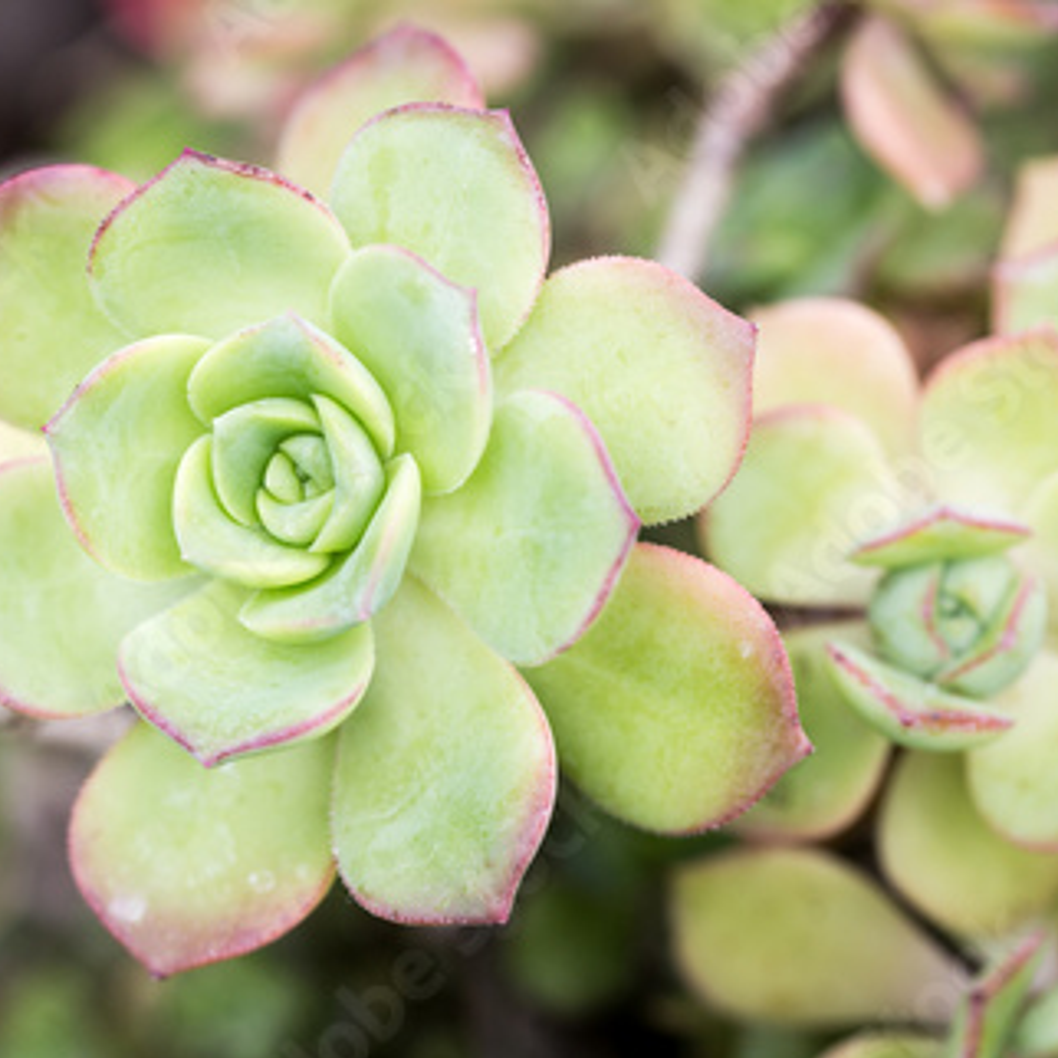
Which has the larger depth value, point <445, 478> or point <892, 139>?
point <892, 139>

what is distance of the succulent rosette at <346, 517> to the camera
23.1 cm

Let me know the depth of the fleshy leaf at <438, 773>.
23.2 cm

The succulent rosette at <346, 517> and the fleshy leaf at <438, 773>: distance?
2.8 cm

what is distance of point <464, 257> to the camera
23.1 cm

